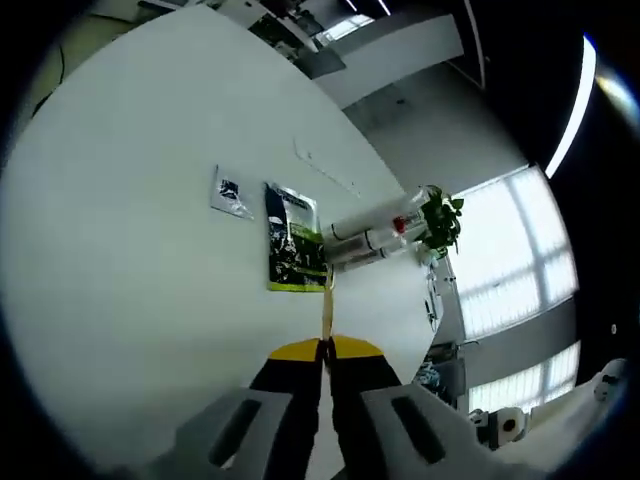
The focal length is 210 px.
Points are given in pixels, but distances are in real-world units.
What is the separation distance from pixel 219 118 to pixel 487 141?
309.5cm

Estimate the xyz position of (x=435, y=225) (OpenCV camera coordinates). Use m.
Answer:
(0.567, -0.076, 0.965)

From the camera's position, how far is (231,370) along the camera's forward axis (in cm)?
15.3

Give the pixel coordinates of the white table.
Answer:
[130,300]

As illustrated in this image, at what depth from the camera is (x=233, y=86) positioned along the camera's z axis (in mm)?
286

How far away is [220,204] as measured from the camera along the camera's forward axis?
210mm

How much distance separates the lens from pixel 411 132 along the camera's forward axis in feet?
8.396

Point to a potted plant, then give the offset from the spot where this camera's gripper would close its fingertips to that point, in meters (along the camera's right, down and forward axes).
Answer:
(441, 216), offset (0.563, -0.165, 0.767)

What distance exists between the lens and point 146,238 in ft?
0.429

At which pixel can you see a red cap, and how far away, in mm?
(399,226), 317 mm

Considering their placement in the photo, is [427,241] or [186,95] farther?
[427,241]

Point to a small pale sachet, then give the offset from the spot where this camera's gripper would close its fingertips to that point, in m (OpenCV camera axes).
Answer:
(231, 193), offset (-0.106, -0.106, 0.103)

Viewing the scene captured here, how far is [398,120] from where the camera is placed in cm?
267.9

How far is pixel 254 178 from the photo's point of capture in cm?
26.7

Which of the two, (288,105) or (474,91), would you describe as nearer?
(288,105)

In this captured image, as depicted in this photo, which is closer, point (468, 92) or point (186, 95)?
point (186, 95)

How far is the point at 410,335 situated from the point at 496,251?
7.012 feet

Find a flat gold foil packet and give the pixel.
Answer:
(327,303)

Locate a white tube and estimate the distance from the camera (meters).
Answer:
(359,228), 0.301 meters

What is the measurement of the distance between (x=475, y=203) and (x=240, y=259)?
2.732 m

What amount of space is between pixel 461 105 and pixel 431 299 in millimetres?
2895

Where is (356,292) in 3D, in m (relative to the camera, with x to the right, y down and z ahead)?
(0.062, 0.099, 0.390)

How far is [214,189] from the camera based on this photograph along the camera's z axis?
208mm
